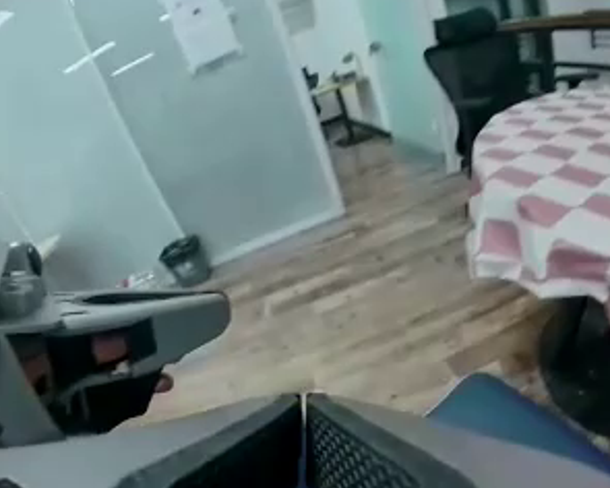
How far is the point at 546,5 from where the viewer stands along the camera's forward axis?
165.67 inches

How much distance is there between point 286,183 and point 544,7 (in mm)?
6706

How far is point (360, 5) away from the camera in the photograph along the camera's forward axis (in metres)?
2.416

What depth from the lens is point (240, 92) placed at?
1.757 m

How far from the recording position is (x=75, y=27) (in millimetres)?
1375

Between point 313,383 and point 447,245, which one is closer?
point 313,383

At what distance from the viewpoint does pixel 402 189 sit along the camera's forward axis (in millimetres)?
2277

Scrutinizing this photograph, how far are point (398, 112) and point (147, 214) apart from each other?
230.3cm

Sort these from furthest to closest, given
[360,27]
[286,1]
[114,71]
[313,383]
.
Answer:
[286,1] → [360,27] → [114,71] → [313,383]

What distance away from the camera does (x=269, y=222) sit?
2.193m

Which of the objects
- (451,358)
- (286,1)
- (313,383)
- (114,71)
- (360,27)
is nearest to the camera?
(451,358)

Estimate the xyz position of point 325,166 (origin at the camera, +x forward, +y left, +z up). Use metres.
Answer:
(2.082, -0.140, 0.526)

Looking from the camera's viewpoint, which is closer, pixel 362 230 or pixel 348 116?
pixel 362 230

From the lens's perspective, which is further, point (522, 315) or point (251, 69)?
point (251, 69)

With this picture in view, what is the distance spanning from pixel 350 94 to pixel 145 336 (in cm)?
439.9

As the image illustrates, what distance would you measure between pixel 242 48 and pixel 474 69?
128.6cm

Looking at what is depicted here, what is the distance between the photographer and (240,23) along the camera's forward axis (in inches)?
61.97

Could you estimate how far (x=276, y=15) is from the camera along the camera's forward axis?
1.587 m

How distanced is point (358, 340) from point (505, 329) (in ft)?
1.908

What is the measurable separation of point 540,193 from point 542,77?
1521 millimetres

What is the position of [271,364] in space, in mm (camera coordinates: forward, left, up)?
(1321, 145, -530)

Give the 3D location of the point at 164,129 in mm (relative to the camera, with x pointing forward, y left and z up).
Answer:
(1770, 866, 705)

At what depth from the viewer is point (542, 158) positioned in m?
0.505
